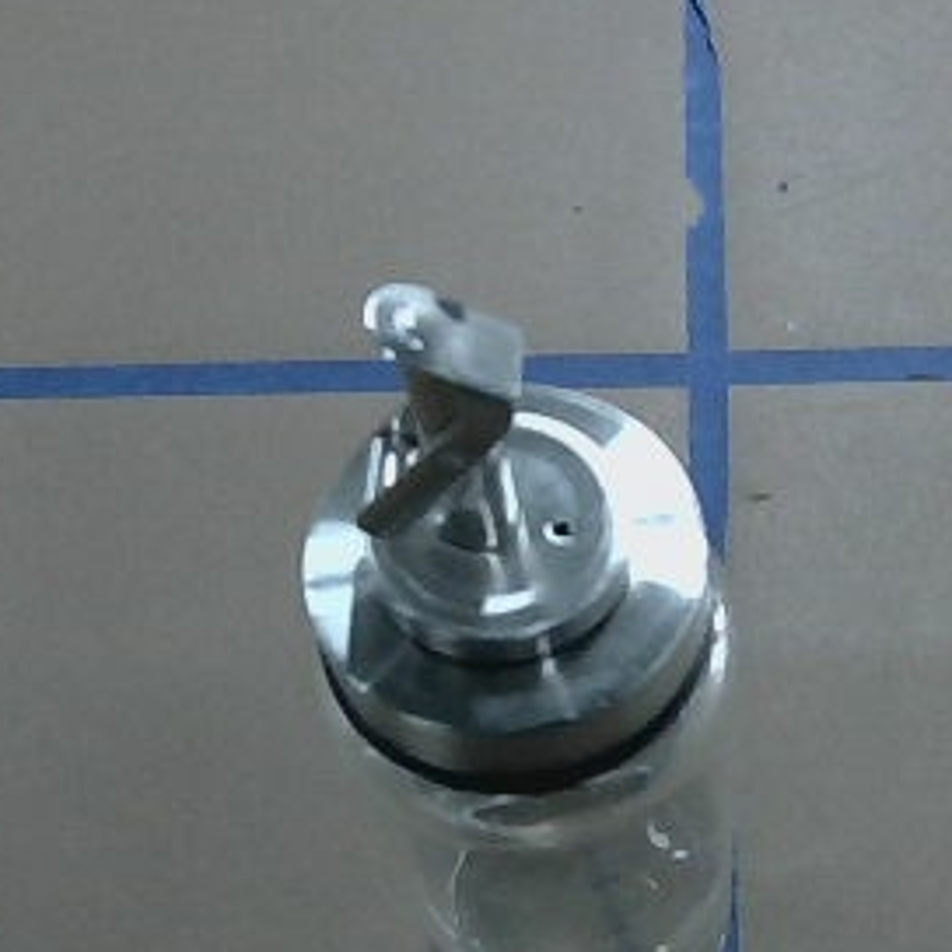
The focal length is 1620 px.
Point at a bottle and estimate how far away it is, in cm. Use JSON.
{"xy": [512, 572], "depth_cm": 19.2}
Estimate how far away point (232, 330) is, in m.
0.426
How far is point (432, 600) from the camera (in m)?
0.192
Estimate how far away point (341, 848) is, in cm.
36.0
